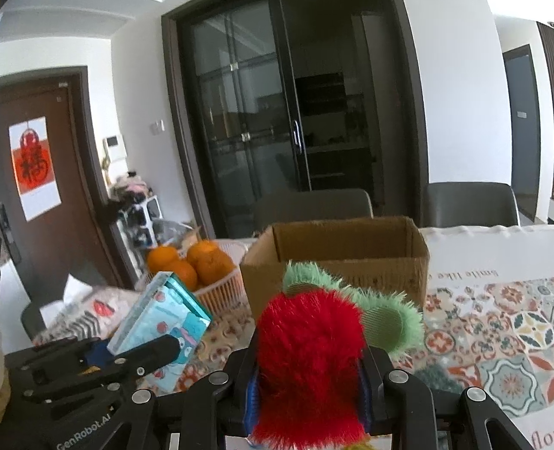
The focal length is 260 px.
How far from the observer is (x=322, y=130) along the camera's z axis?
1.70m

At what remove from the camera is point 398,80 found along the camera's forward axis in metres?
1.38

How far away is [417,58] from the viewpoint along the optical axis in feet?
3.64

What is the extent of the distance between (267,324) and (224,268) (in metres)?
0.39

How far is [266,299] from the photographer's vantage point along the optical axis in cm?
33.0

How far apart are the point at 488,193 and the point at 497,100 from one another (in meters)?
0.95

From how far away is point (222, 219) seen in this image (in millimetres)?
1957

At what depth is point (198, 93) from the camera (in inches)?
64.52

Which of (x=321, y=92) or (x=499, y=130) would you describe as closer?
(x=499, y=130)

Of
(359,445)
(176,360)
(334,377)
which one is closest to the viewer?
(334,377)

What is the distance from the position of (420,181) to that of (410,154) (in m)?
0.23

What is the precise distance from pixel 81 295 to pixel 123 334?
11.66 inches

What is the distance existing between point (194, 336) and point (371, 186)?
1.75m

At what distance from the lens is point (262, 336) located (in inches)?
3.65

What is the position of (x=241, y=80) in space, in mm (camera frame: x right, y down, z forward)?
(-251, -949, 1543)

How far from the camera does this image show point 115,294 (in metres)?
0.36

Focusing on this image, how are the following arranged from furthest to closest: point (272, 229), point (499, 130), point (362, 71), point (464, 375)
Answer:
point (362, 71)
point (499, 130)
point (272, 229)
point (464, 375)

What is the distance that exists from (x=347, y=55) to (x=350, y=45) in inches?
3.02

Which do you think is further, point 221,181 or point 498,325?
point 221,181

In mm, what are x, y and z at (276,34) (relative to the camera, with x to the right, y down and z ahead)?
(-44, -1222, 1366)

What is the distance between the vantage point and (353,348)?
3.39 inches

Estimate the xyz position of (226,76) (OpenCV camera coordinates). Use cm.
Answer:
(-35.7, -100.4, 155.3)

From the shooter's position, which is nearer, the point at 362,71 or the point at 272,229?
the point at 272,229
